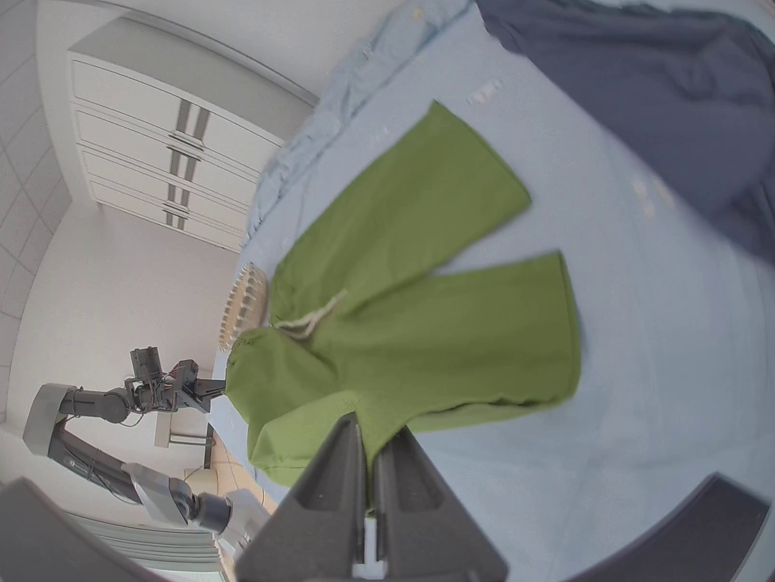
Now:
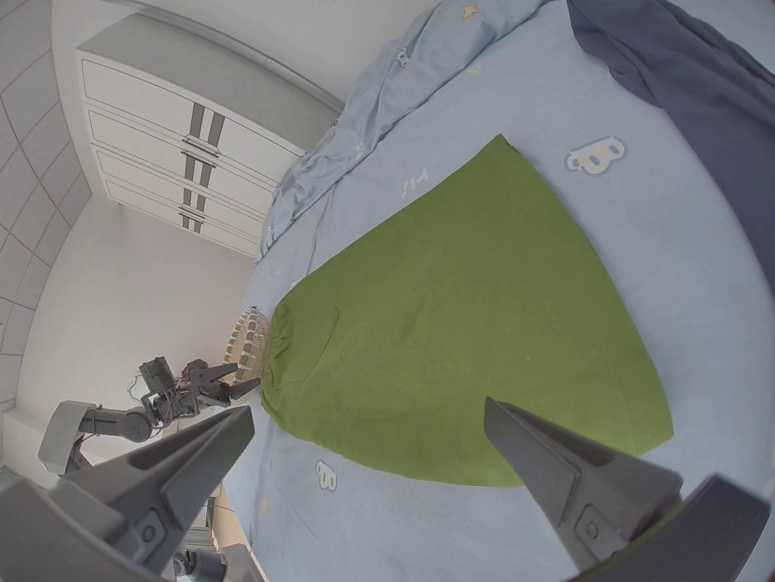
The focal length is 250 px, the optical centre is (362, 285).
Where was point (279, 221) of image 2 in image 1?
[266, 201]
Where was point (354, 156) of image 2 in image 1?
[332, 132]
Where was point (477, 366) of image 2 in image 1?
[420, 216]
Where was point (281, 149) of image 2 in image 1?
[263, 140]
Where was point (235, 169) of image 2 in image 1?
[219, 162]
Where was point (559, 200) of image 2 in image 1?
[463, 121]
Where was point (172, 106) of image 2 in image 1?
[159, 103]
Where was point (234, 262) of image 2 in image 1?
[218, 257]
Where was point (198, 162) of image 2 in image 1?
[183, 156]
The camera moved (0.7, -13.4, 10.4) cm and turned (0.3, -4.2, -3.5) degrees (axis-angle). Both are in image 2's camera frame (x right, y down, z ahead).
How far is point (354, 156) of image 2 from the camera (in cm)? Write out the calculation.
Same point in image 1: (332, 132)
Lens distortion: too large to triangulate
Depth by eye ≈ 56.3 cm
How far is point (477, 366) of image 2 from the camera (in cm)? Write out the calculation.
Same point in image 1: (420, 216)
Lens distortion: too large to triangulate
Depth by eye ≈ 17.2 cm
